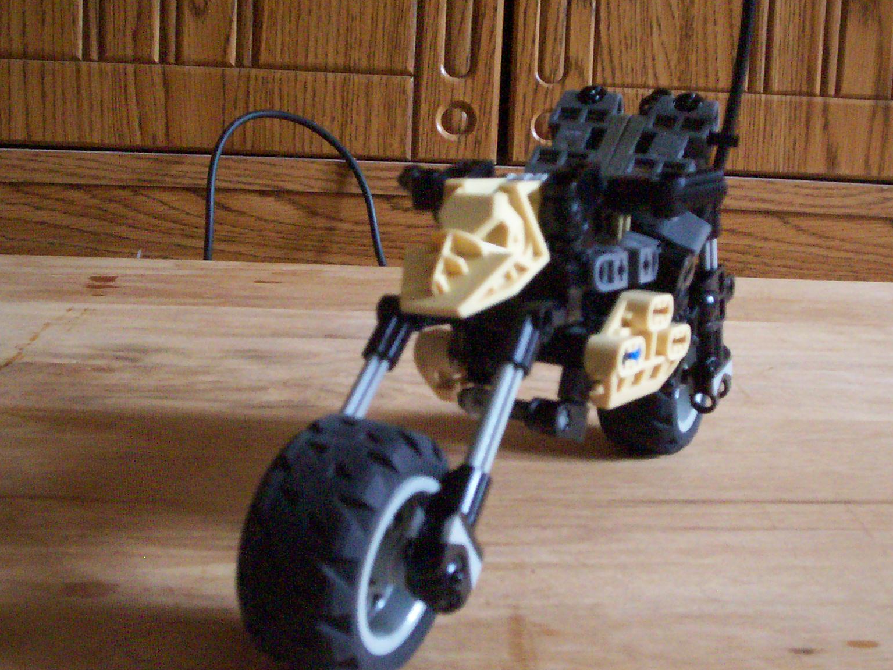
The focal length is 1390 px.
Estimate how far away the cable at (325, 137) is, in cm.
97.0
